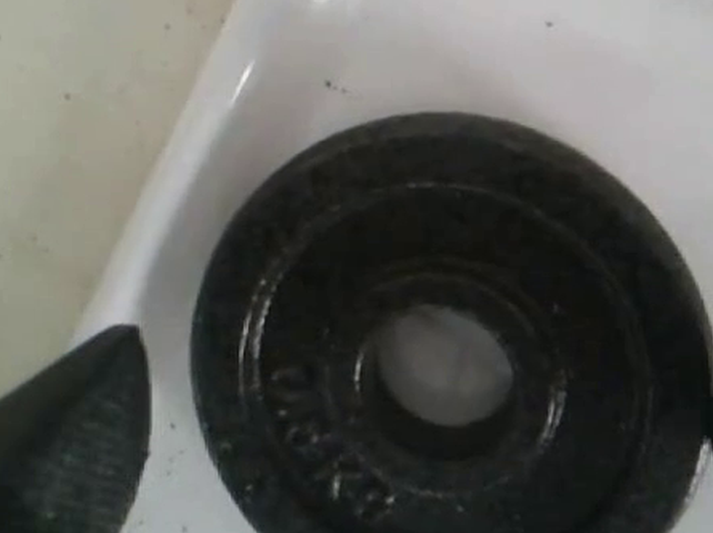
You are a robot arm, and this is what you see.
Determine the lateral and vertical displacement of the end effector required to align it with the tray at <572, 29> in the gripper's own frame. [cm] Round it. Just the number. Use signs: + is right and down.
[2, -5]
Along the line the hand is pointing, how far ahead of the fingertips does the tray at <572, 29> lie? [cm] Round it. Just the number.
3
